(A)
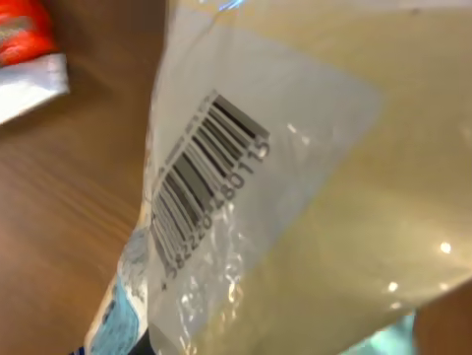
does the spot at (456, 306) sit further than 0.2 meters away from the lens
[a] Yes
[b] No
[a] Yes
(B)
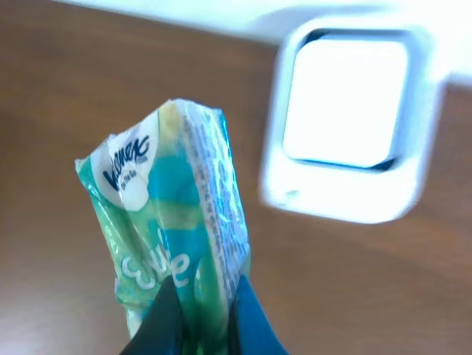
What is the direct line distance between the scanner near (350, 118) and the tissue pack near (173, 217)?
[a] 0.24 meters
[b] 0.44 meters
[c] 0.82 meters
[a] 0.24 meters
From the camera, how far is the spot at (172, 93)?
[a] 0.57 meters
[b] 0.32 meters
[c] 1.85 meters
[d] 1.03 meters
[b] 0.32 meters
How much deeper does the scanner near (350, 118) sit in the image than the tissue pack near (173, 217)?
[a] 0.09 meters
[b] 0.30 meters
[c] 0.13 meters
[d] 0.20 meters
[d] 0.20 meters
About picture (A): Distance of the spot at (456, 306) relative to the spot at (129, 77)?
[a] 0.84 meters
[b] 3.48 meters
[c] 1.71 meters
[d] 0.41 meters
[d] 0.41 meters
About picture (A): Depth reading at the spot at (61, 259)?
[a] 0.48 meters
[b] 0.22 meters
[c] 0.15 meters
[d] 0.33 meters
[d] 0.33 meters
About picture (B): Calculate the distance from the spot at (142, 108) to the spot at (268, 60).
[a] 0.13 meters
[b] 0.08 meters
[a] 0.13 meters
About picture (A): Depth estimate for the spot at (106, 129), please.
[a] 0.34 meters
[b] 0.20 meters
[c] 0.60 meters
[a] 0.34 meters
